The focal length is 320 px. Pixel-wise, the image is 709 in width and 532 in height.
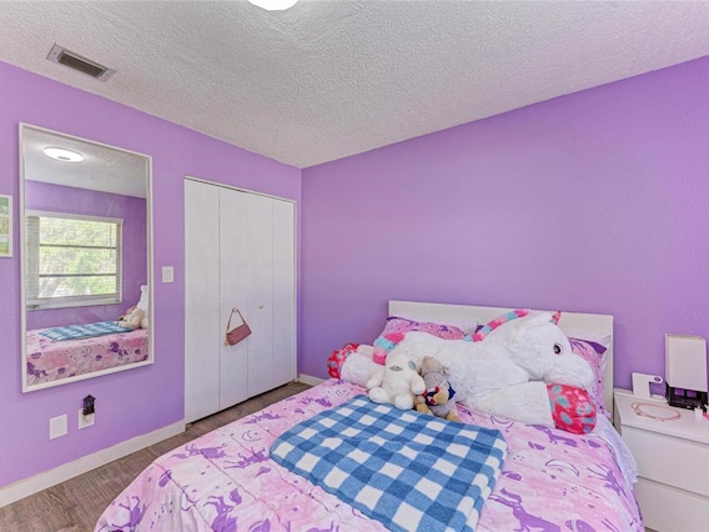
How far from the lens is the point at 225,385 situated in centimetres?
275

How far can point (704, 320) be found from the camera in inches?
66.7

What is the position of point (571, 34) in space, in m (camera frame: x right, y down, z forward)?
(1.02, -1.09, 1.50)

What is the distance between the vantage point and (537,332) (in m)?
1.65

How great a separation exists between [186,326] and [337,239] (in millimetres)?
1567

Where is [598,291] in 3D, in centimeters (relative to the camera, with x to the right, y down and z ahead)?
(149, 16, 195)

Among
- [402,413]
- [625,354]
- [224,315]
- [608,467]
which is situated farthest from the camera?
[224,315]

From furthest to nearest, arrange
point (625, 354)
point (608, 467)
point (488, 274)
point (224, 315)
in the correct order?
point (224, 315), point (488, 274), point (625, 354), point (608, 467)

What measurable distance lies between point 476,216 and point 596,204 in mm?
710

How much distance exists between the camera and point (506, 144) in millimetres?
2258

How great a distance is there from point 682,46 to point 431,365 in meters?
2.03

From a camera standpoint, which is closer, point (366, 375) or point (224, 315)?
point (366, 375)

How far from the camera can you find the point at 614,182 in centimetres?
190

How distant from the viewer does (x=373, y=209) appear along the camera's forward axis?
2951mm

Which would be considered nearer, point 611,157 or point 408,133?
point 611,157

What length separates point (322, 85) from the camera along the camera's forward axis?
74.5 inches

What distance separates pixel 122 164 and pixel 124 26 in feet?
3.16

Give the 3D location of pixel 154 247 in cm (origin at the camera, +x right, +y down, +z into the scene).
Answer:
(-146, -13, 227)

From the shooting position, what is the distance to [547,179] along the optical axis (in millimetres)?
2107

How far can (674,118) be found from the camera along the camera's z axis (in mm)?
1752

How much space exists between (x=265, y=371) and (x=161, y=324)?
113 cm

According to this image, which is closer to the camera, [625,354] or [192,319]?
[625,354]

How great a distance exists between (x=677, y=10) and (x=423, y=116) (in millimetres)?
1282
